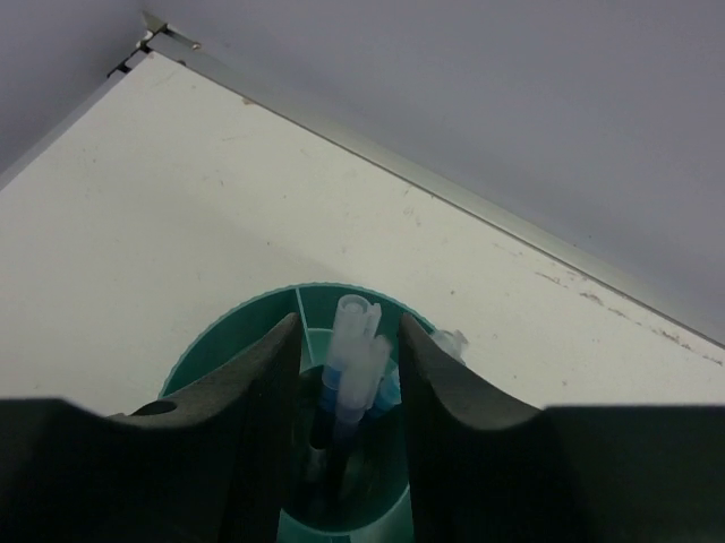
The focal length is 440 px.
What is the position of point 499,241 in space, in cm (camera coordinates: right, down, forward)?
(10.8, -2.8, 36.7)

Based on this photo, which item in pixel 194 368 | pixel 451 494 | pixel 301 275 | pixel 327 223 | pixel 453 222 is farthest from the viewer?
pixel 453 222

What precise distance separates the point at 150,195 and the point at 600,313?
14.24 inches

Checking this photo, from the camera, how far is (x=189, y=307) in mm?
291

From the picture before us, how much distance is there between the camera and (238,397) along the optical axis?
7.6 cm

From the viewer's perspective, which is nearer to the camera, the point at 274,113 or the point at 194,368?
the point at 194,368

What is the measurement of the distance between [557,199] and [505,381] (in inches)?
6.35

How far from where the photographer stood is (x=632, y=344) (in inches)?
13.92

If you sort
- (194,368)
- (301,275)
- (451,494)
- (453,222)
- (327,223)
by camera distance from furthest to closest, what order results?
1. (453,222)
2. (327,223)
3. (301,275)
4. (194,368)
5. (451,494)

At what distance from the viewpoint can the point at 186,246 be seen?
30.8 cm

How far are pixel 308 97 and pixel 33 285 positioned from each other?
256mm

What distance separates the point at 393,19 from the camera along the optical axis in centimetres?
30.4

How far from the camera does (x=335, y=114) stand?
1.297 feet

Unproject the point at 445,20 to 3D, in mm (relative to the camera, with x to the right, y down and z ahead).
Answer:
(50, -168, 289)

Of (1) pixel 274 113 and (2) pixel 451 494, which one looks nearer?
(2) pixel 451 494

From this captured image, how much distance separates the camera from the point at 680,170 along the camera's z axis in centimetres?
30.4

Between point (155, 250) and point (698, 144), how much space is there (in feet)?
1.207

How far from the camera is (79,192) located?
1.007 ft

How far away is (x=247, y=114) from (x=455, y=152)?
177 millimetres

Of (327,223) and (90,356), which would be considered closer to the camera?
(90,356)

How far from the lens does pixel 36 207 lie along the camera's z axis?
0.296 metres

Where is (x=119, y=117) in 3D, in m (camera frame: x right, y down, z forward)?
(-0.194, -0.122, 0.339)

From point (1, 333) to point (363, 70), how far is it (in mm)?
304
